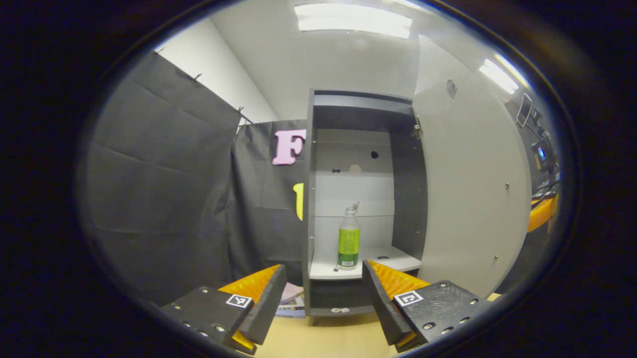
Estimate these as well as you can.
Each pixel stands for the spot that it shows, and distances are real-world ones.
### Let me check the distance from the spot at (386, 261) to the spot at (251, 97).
around 2471 mm

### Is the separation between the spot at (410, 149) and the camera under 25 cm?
no

